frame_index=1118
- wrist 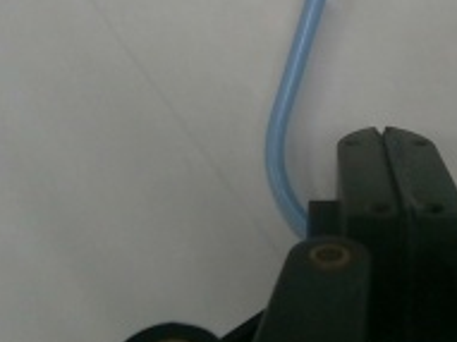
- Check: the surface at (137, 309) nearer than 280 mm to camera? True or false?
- True
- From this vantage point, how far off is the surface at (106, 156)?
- 130 mm
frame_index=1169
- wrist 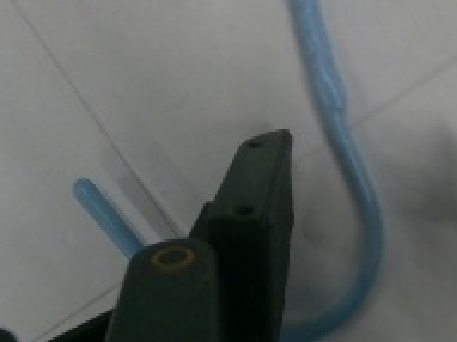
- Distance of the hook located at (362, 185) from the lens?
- 111 mm
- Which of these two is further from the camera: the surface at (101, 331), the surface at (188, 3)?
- The surface at (188, 3)
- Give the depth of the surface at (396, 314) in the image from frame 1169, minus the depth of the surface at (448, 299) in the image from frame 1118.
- 42 mm
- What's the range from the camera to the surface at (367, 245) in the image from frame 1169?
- 113 mm
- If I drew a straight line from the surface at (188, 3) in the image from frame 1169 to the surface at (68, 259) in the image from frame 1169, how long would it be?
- 63 mm
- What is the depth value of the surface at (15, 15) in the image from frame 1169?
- 123 mm
